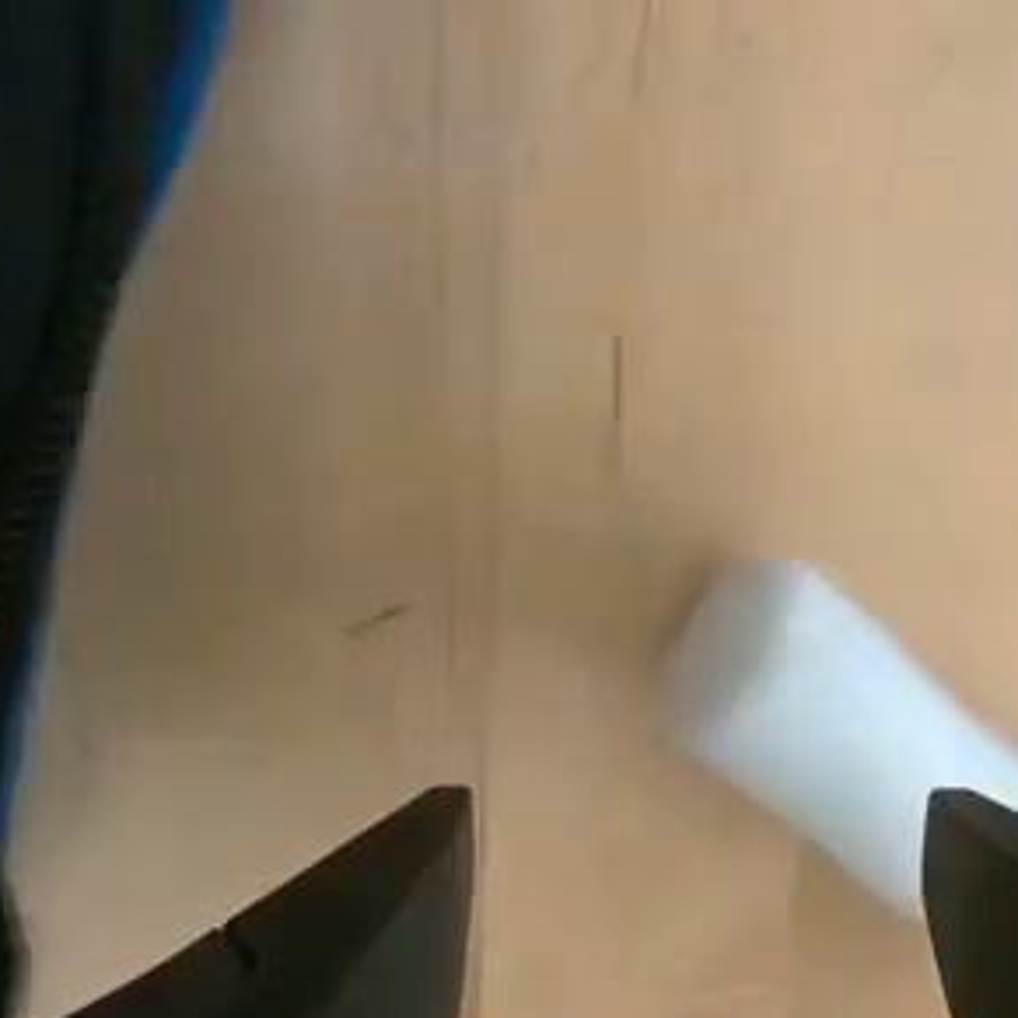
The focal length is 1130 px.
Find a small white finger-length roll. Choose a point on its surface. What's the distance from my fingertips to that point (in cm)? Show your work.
Where the fingertips would meet: at (720, 831), depth ≈ 10.9 cm
Small white finger-length roll: at (848, 743), depth ≈ 14.4 cm
Ahead = object depth - fingertip depth = 14.4 - 10.9 = 3.5 cm
Right of the fingertips ≈ 2.0 cm
Down from the fingertips ≈ -0.5 cm
Distance = √(ahead² + right² + down²) = √(3.5² + 2.0² + (-0.5)²) = 4.1 cm
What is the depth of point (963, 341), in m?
0.147
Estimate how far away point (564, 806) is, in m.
0.148
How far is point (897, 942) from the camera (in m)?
0.169
